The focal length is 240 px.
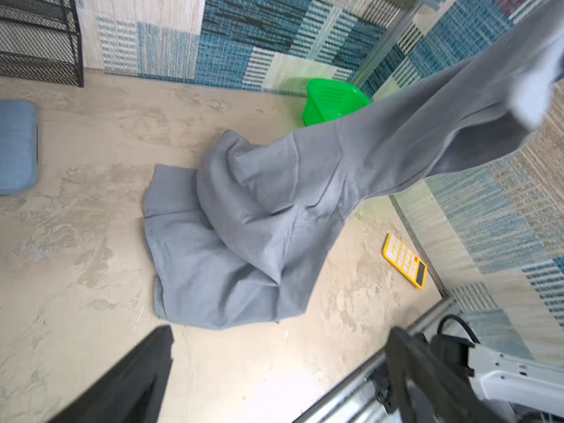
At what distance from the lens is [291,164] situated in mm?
366

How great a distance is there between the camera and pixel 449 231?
0.700 m

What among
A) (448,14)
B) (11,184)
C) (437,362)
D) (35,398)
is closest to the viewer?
(437,362)

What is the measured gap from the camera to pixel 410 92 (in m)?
0.273

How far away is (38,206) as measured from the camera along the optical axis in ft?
1.180

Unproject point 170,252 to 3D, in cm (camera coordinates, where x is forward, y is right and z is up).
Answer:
(41.1, -19.5, -6.6)

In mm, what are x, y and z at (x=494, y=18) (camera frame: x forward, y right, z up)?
(545, 495, 419)

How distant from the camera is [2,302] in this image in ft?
0.990

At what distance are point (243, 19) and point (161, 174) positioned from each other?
0.397 m

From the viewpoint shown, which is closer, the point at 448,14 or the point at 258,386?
the point at 258,386

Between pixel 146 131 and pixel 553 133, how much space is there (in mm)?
861

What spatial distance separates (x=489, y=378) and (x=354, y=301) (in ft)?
0.783

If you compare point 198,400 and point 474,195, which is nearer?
point 198,400

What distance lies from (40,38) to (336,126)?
21.19 inches

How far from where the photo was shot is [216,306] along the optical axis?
40.5 cm

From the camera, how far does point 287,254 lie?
426 mm

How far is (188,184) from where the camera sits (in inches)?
19.11
